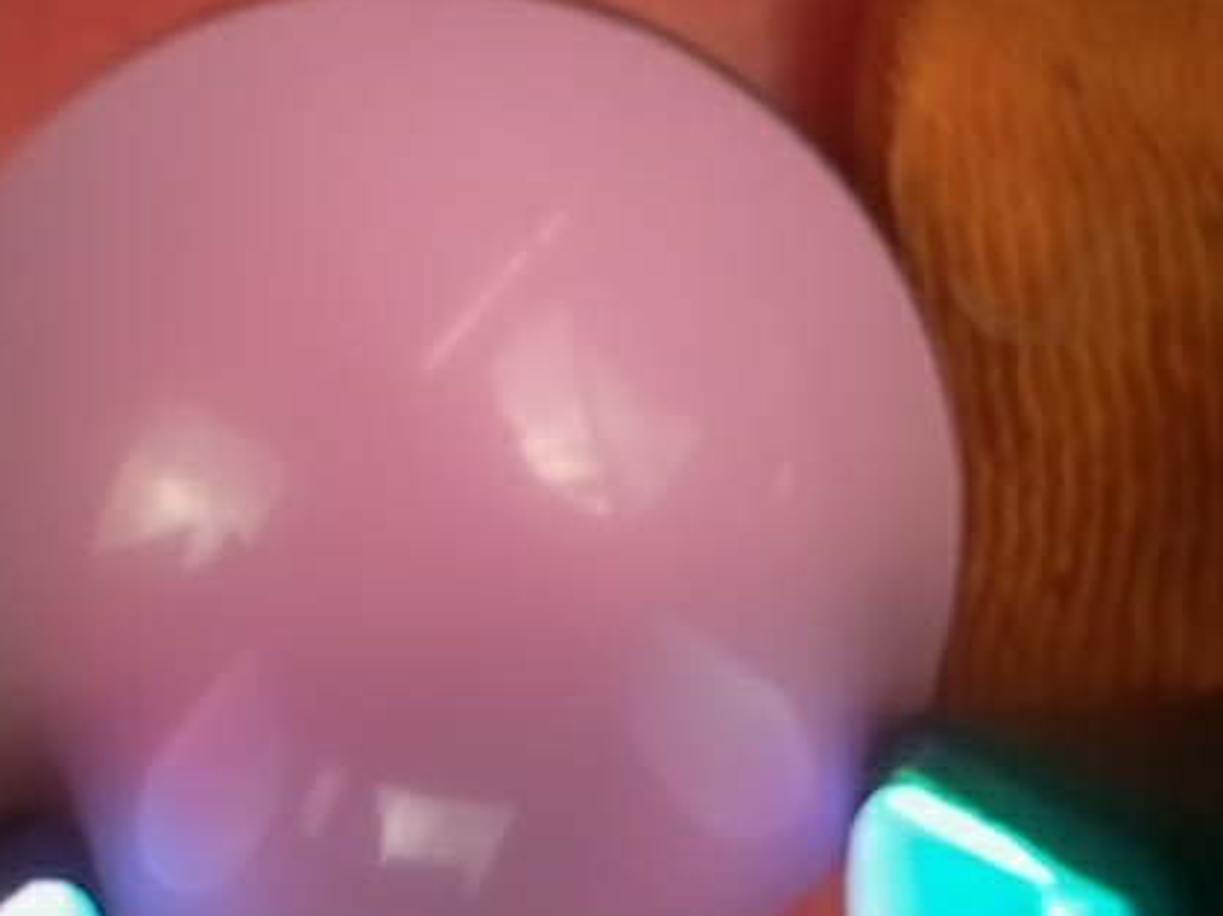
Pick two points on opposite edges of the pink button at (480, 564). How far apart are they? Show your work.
Physical size ≈ 6.8 cm
Endpoints: (46, 123), (803, 893)
Apparent size = √((803 - 46)² + (893 - 123)²) = 1080 px
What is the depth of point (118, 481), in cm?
5.6
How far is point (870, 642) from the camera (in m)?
0.060
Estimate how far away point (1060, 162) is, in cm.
7.0
